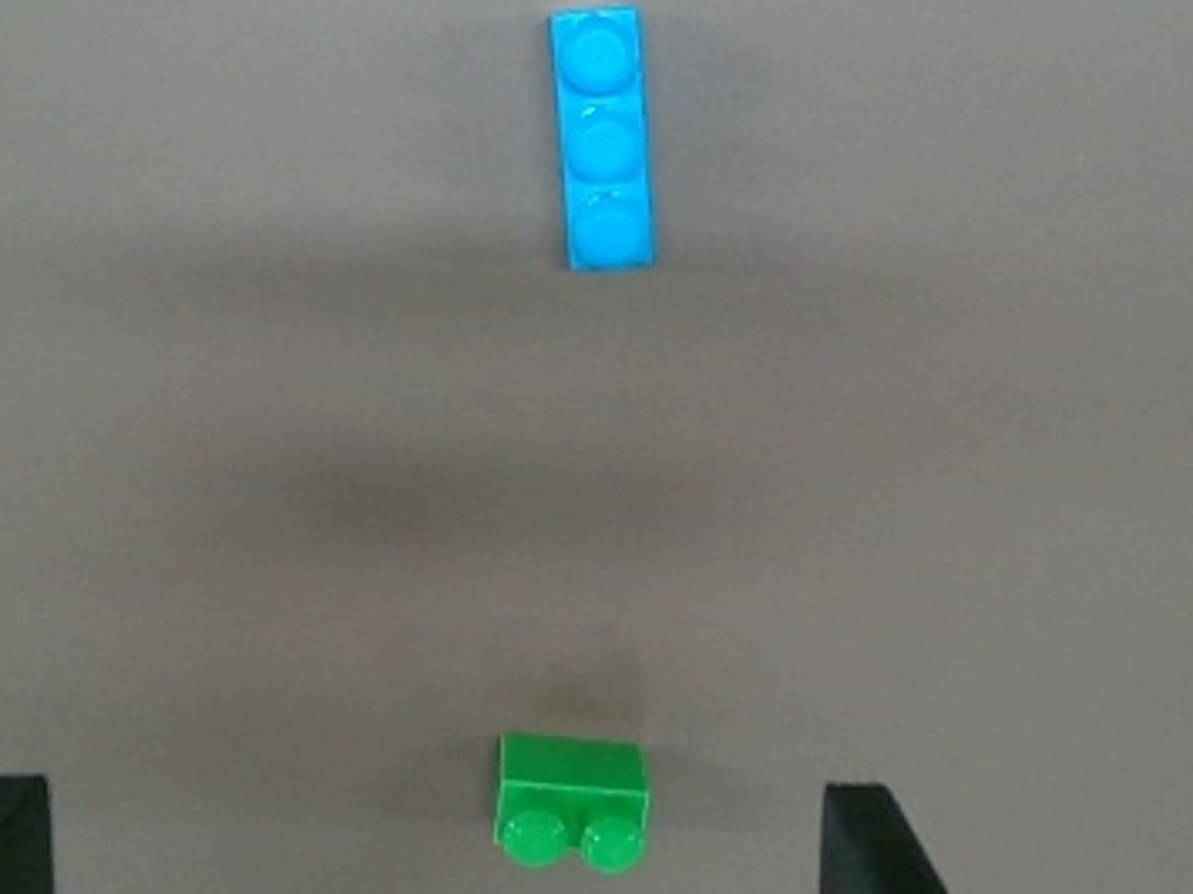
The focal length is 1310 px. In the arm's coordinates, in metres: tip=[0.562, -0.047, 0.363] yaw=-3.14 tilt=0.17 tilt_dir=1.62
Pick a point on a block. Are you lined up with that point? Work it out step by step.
Block: pixel (593, 42)
Spot straight below the gripper: (489, 236)
Gap right in the picture ≈ 0.039 m
Gap up in the picture ≈ 0.078 m
Picture right, in the arm's axes = (cos(yaw), sin(yaw)) = (cos(-3.14), sin(-3.14)) = (-1.000, -0.002)
Picture up, in the arm's axes = (-sin(yaw), cos(yaw)) = (0.002, -1.000)
Move = gap right * picture right + gap up * picture up = 0.039 * (-1.000, -0.002) + 0.078 * (0.002, -1.000) = (-0.039, -0.078) m
New position = tip + move = (0.562, -0.047) + (-0.039, -0.078) = (0.523, -0.125) m
Distance to move = sqrt((-0.039)^2 + (-0.078)^2) = 0.087 m
Lined up (within 0.02 m)? 0.087 >= 0.02, so no
